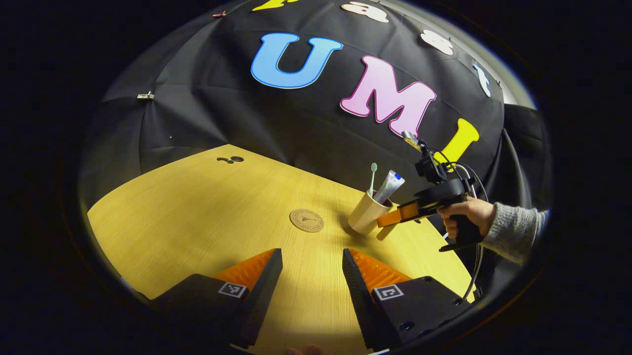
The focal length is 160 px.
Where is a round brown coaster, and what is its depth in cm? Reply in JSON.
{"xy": [306, 220], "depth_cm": 37.5}
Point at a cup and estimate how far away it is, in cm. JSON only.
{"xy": [369, 210], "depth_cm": 34.2}
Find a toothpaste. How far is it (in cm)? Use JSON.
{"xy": [393, 180], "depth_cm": 33.4}
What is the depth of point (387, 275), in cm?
9.1
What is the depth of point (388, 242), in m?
0.393
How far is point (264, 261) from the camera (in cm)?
11.8
